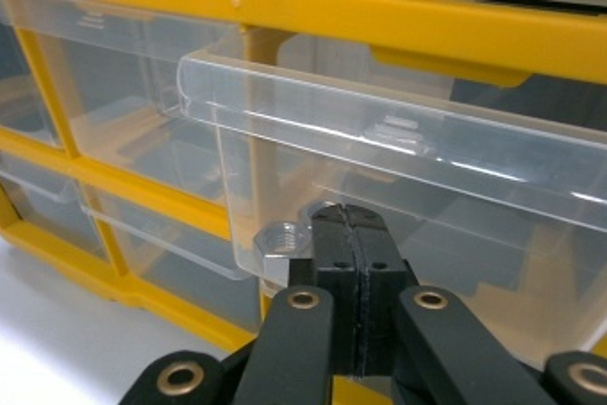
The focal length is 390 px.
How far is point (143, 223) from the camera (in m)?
0.198
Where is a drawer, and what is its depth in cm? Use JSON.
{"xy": [193, 279], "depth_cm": 23.7}
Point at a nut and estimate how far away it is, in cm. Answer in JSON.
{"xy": [282, 239], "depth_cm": 13.1}
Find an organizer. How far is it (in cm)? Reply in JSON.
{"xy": [575, 195], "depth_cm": 6.7}
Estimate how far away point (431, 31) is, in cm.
9.2
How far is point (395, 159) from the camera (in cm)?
8.1
